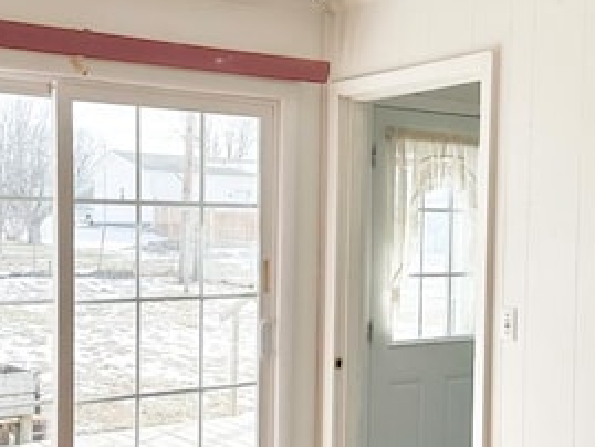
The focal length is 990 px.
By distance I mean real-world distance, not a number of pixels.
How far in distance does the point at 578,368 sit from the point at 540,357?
0.51 feet

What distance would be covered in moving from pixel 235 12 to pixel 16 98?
94 cm

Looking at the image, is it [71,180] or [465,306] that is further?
[465,306]

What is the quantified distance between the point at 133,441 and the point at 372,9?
6.23 ft

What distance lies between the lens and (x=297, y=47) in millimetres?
4066

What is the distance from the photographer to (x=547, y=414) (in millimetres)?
3162

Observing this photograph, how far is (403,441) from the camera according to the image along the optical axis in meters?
4.37

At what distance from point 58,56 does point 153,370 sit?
1.19 meters

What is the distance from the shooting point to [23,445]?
346 centimetres

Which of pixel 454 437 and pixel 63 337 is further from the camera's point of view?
pixel 454 437

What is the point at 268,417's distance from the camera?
4.00m

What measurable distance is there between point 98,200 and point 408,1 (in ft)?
4.48

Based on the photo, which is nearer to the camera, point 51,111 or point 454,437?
point 51,111

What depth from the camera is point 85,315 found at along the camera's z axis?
141 inches

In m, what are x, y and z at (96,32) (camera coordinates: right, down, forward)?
(-0.71, -0.67, 3.54)

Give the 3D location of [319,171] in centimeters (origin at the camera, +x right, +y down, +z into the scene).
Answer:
(9, -21, 410)

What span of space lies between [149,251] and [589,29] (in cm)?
173

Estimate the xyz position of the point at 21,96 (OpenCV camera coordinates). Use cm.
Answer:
(-95, -43, 346)

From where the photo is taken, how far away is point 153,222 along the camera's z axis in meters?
3.73

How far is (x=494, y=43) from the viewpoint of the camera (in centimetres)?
339

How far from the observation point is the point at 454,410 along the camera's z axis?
14.9ft
